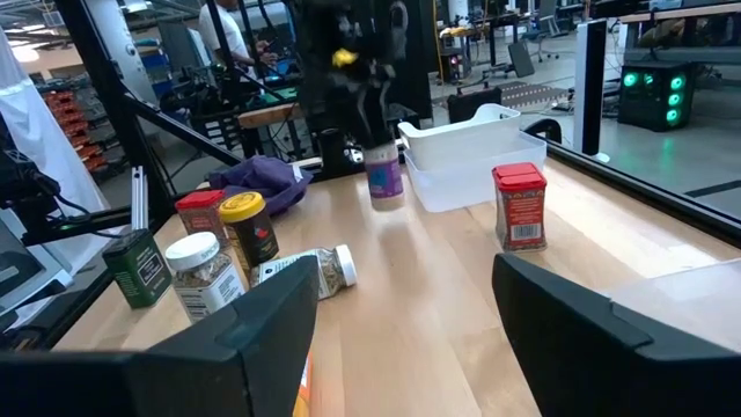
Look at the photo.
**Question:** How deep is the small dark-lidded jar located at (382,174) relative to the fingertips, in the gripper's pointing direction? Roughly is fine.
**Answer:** Around 38 cm forward.

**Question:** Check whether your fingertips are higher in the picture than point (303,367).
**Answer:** Yes.

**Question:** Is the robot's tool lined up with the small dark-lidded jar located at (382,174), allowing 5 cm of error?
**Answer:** no

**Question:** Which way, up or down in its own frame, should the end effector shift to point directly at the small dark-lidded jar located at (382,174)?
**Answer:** Move down.

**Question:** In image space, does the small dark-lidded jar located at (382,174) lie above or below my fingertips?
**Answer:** The small dark-lidded jar located at (382,174) appears above the fingertips in the photo.

